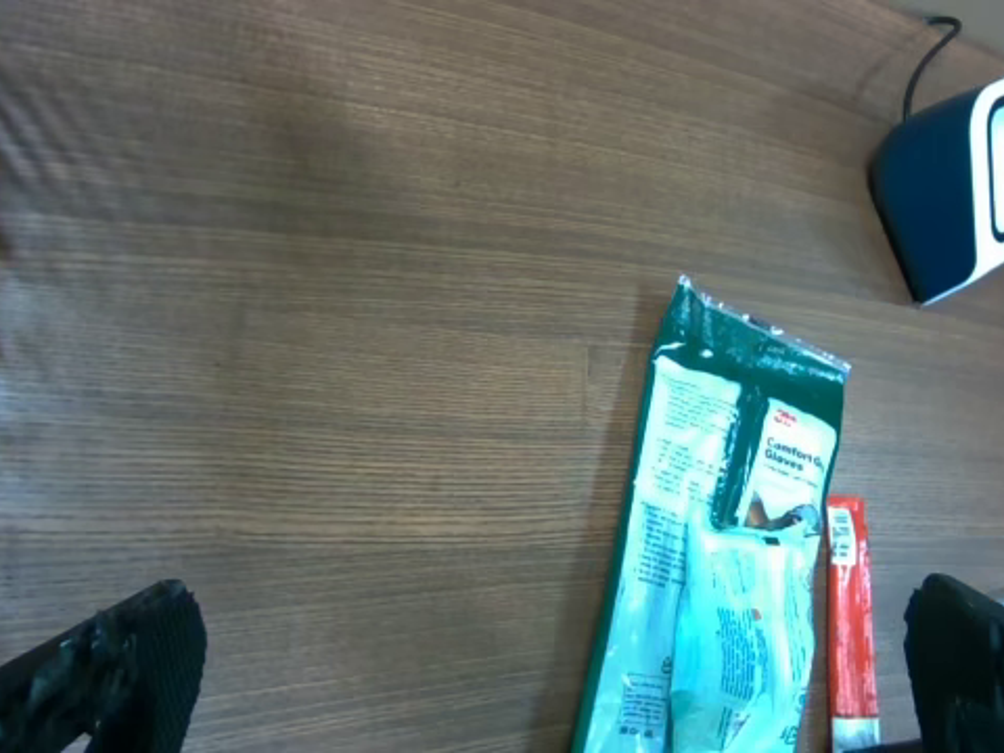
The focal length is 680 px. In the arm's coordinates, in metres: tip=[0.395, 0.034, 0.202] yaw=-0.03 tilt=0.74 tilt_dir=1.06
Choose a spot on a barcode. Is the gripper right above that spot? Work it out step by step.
Barcode: pixel (839, 515)
Spot straight below the gripper: (359, 538)
Gap right in the picture ≈ 0.273 m
Gap up in the picture ≈ 0.011 m
Picture right, in the arm's axes = (cos(yaw), sin(yaw)) = (cos(-0.03), sin(-0.03)) = (1.000, -0.030)
Picture up, in the arm's axes = (-sin(yaw), cos(yaw)) = (0.030, 1.000)
Move = gap right × picture right + gap up × picture up = 0.273 × (1.000, -0.030) + 0.011 × (0.030, 1.000) = (0.273, 0.003) m
Goal = tip + move = (0.395, 0.034) + (0.273, 0.003) = (0.668, 0.037) m
Length of the move = √(0.273² + 0.003²) = 0.273 m
Lined up (within 0.02 m)? 0.273 ≥ 0.02, so no
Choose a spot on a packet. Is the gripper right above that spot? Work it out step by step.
Packet: pixel (705, 634)
Spot straight below the gripper: (359, 538)
Gap right in the picture ≈ 0.154 m
Gap up in the picture ≈ -0.043 m
Picture right, in the arm's axes = (cos(yaw), sin(yaw)) = (cos(-0.03), sin(-0.03)) = (1.000, -0.030)
Picture up, in the arm's axes = (-sin(yaw), cos(yaw)) = (0.030, 1.000)
Move = gap right × picture right + gap up × picture up = 0.154 × (1.000, -0.030) + (-0.043) × (0.030, 1.000) = (0.153, -0.048) m
Goal = tip + move = (0.395, 0.034) + (0.153, -0.048) = (0.548, -0.014) m
Length of the move = √(0.153² + (-0.048)²) = 0.160 m
Lined up (within 0.02 m)? 0.160 ≥ 0.02, so no
